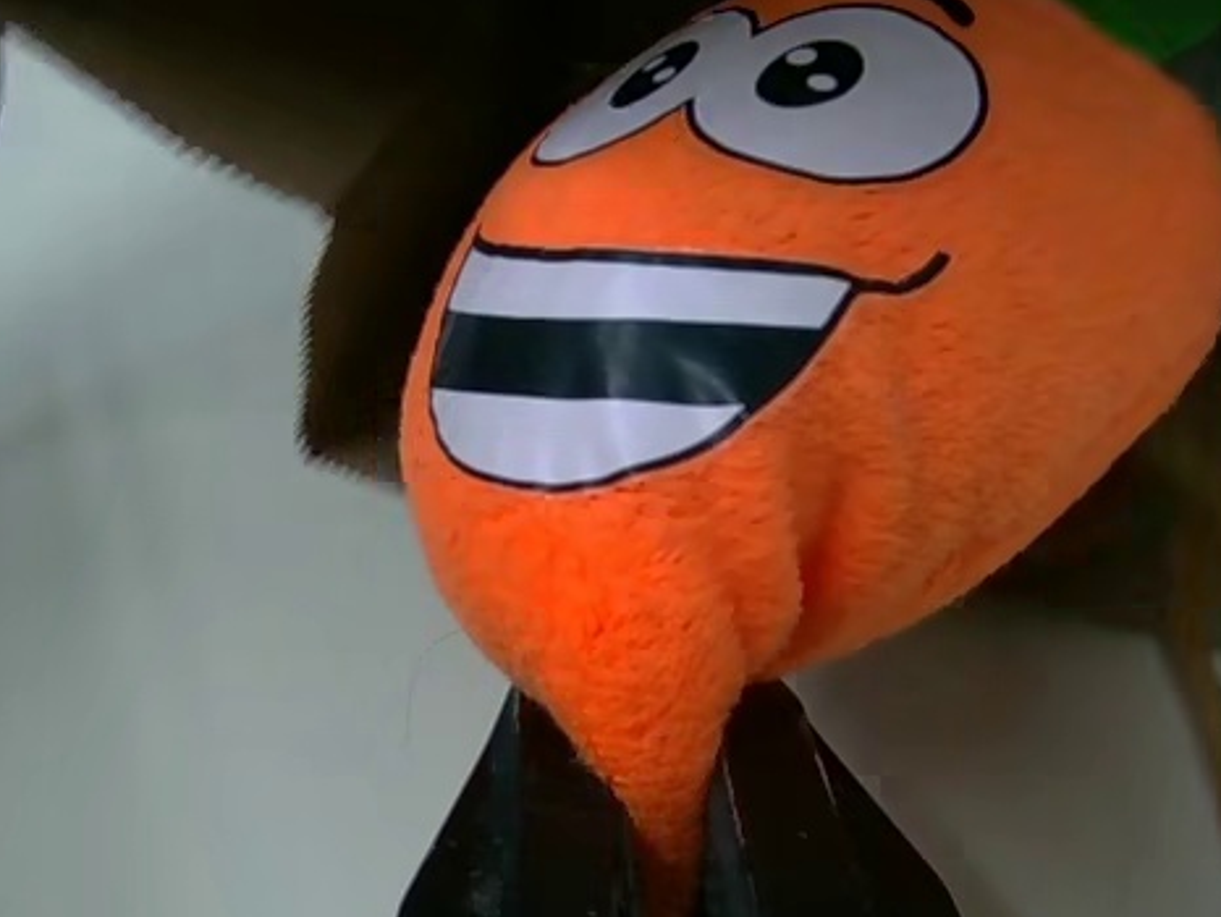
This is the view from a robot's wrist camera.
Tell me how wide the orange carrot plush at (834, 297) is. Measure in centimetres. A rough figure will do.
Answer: My estimate is 5 centimetres.
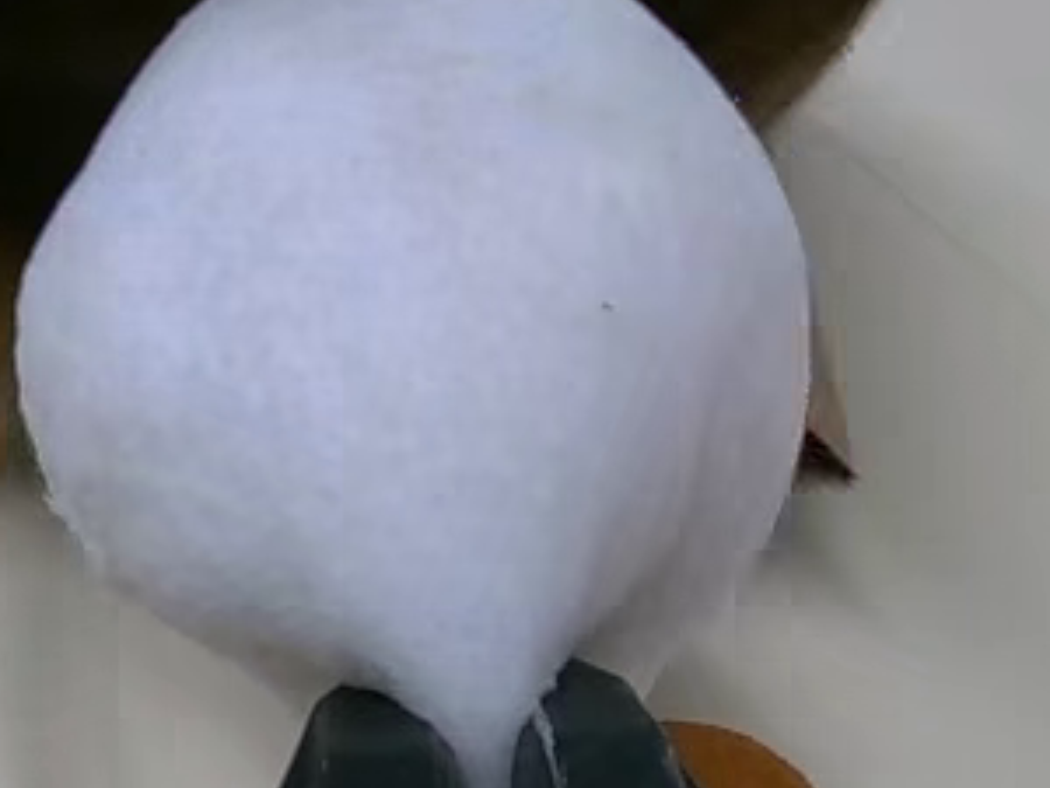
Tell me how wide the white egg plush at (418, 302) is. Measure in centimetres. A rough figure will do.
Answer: My estimate is 6 centimetres.
